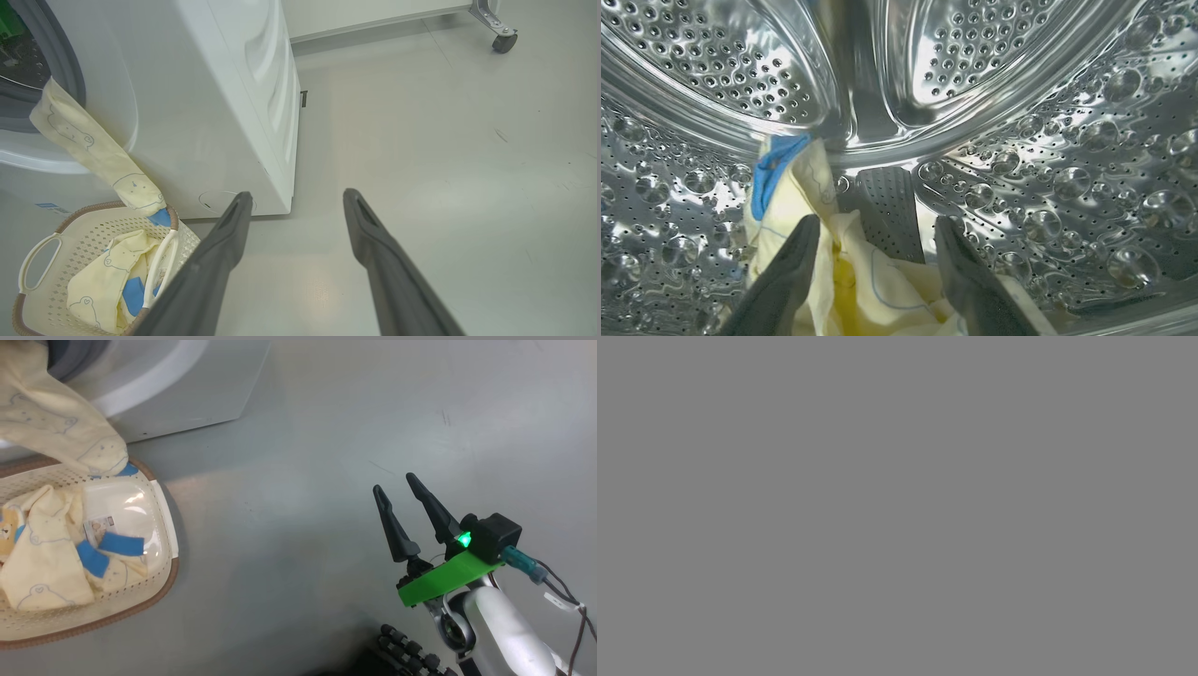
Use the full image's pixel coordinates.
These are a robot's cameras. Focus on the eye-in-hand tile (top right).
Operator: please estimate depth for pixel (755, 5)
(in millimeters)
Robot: 234 millimeters
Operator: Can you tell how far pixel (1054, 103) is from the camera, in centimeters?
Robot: 27.1 centimeters
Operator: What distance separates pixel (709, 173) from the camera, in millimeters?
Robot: 273 millimeters
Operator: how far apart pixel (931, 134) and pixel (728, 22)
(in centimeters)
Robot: 21.1 centimeters
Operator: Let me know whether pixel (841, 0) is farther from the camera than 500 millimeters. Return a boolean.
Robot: false
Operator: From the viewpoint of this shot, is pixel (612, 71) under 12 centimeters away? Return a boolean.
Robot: false
